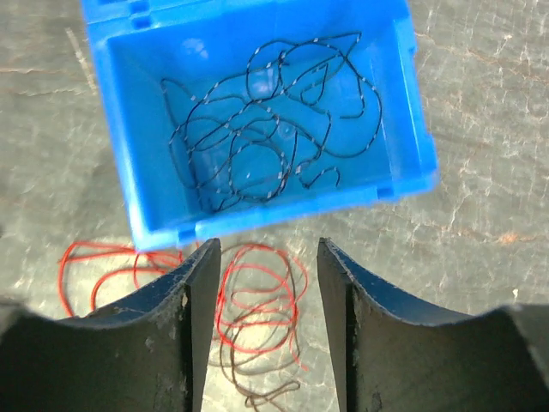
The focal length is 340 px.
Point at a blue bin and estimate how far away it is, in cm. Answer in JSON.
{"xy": [258, 113], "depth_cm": 32.2}
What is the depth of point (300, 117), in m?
0.324
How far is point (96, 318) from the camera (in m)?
0.069
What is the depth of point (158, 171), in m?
0.254
